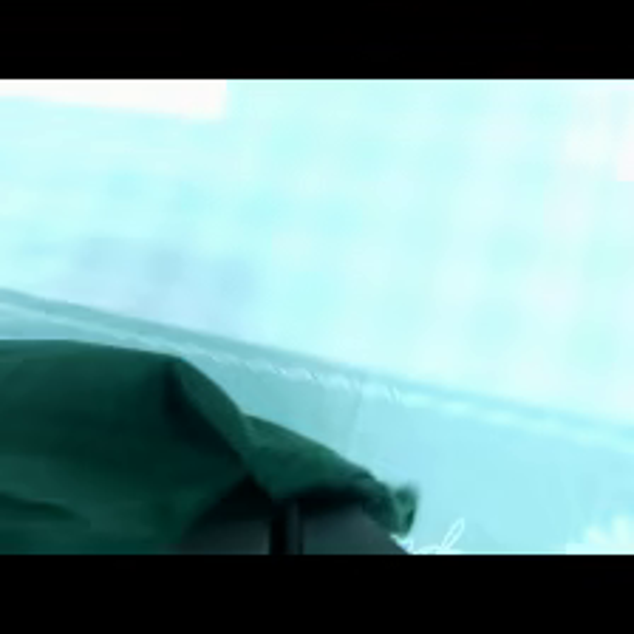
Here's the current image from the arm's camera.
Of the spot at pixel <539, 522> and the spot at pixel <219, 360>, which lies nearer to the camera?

the spot at pixel <539, 522>

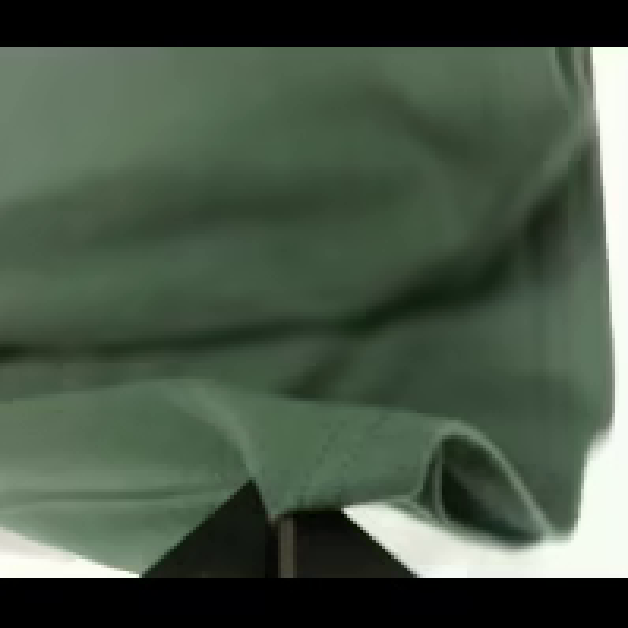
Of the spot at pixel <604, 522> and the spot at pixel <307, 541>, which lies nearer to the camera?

the spot at pixel <307, 541>

